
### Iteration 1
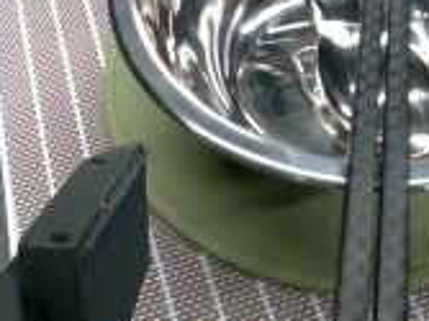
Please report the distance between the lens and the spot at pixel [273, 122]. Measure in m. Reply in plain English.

It's roughly 0.178 m from the lens.


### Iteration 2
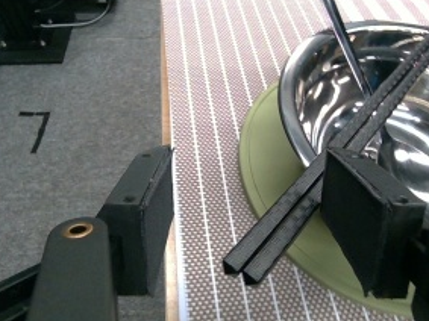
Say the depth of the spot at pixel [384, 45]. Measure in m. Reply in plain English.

Somewhere near 0.179 m.

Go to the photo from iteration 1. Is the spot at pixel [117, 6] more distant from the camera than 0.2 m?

no

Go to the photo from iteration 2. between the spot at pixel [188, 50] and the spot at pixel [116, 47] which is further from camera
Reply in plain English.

That's the spot at pixel [116, 47].

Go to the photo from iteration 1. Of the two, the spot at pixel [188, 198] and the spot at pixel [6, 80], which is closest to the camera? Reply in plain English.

The spot at pixel [188, 198], by the look of it.

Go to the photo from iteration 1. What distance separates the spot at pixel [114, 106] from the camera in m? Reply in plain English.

I'd estimate 0.189 m.

